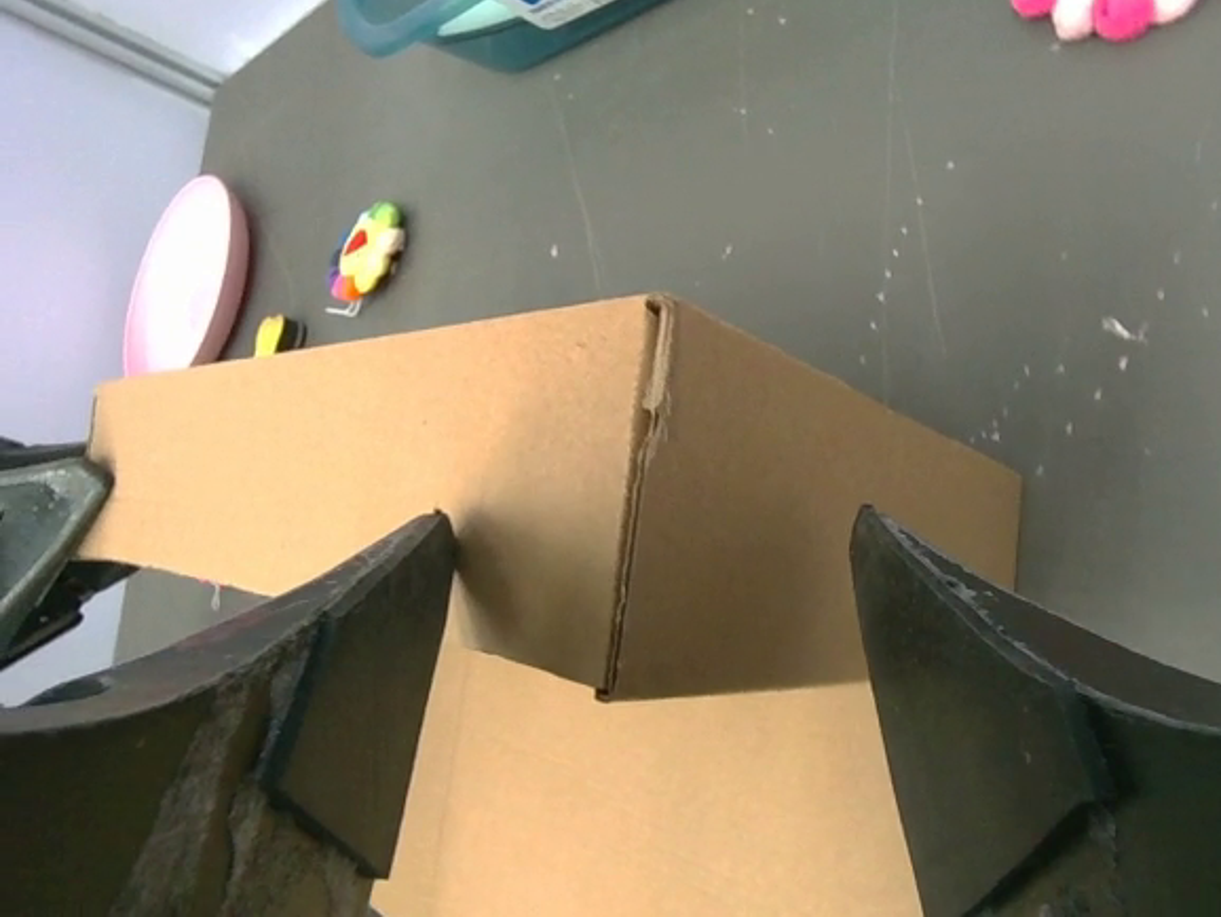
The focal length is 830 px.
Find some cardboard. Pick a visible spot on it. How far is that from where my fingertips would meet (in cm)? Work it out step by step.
Where the fingertips would meet: pixel (655, 529), depth ≈ 14.9 cm
Cardboard: pixel (649, 478), depth ≈ 12.5 cm
Forward = object depth − fingertip depth = 12.5 − 14.9 = -2.4 cm
Right of the fingertips ≈ 0.0 cm
Down from the fingertips ≈ -1.1 cm
Total distance = √(forward² + right² + down²) = √((-2.4)² + 0.0² + (-1.1)²) = 2.6 cm
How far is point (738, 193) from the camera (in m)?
0.359
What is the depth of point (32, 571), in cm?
26.7
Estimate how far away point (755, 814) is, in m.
0.294
